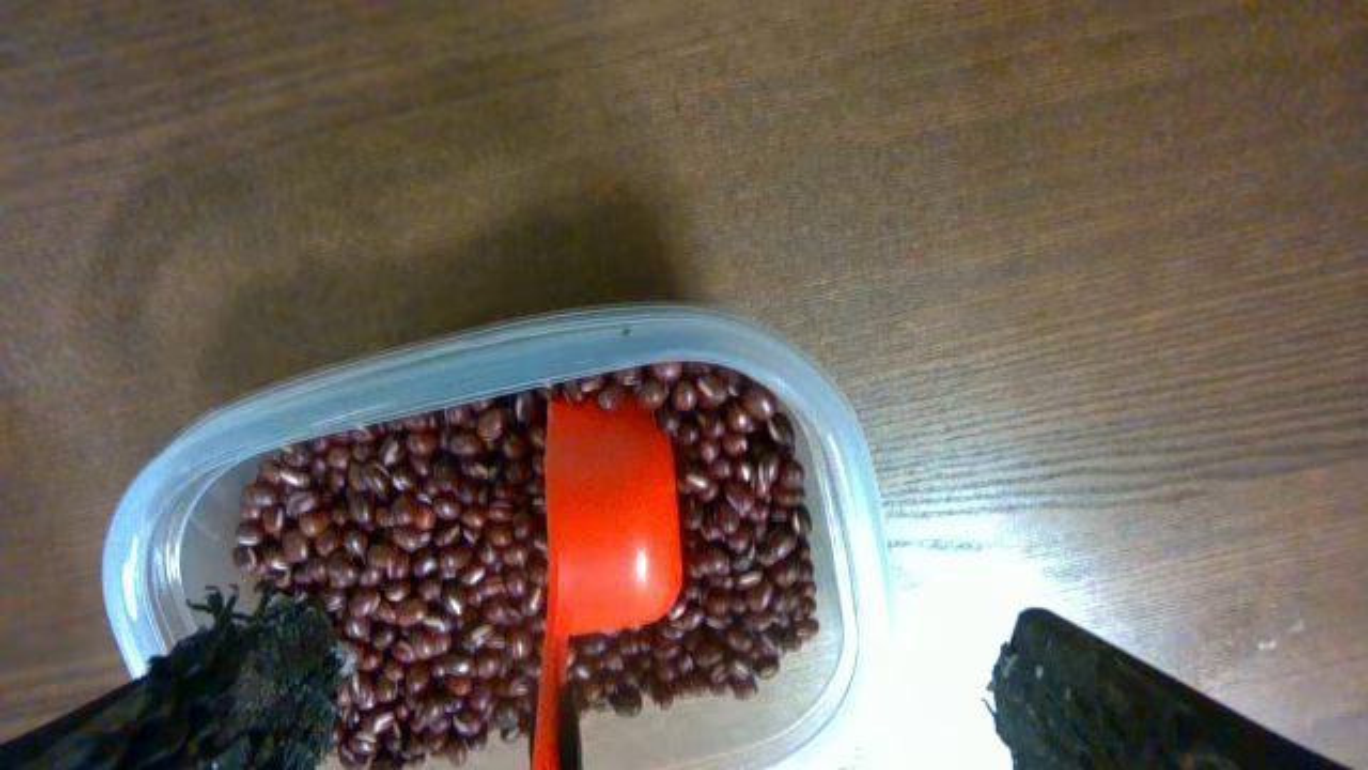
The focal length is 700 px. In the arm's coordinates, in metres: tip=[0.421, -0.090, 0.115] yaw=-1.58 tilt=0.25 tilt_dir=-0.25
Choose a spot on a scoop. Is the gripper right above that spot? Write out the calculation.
Scoop: pixel (614, 563)
Where the gripper would land: (662, 491)
Gap right in the image ≈ -0.010 m
Gap up in the image ≈ -0.014 m
Image right, in the arm's axes = (cos(yaw), sin(yaw)) = (cos(-1.58), sin(-1.58)) = (-0.009, -1.000)
Image up, in the arm's axes = (-sin(yaw), cos(yaw)) = (1.000, -0.009)
Move = gap right × image right + gap up × image up = -0.010 × (-0.009, -1.000) + (-0.014) × (1.000, -0.009) = (-0.014, 0.010) m
Goal = tip + move = (0.421, -0.090) + (-0.014, 0.010) = (0.407, -0.080) m
Length of the move = √((-0.014)² + 0.010²) = 0.017 m
Lined up (within 0.02 m)? 0.017 < 0.02, so yes
